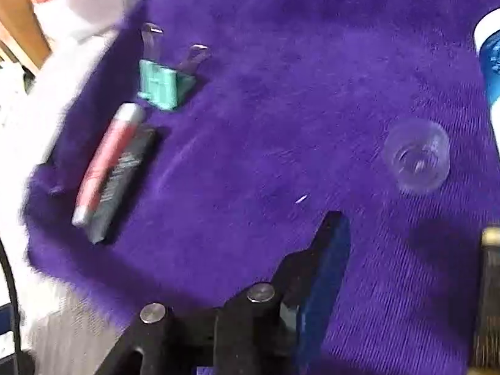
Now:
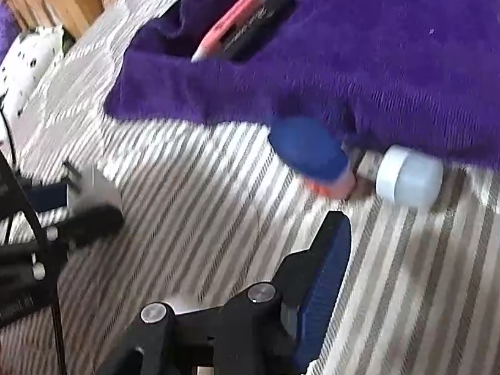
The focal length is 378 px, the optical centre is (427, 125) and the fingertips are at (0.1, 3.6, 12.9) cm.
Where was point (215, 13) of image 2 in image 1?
[91, 152]
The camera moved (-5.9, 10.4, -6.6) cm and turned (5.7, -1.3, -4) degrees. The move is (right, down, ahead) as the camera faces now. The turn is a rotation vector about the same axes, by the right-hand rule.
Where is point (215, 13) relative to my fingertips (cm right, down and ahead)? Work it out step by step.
Match in image 1: (91, 152)
Lens distortion: too large to triangulate
Estimated depth ≈ 25.2 cm
Right of the camera ≈ -16.5 cm
Down from the camera ≈ -8.7 cm
Offset = (right, down, depth) - fingertips = (-16.5, -8.7, 25.2) - (0.1, 3.6, 12.9) = (-16.6, -12.3, 12.3) cm
If I closed now, would that point be between the fingertips? no
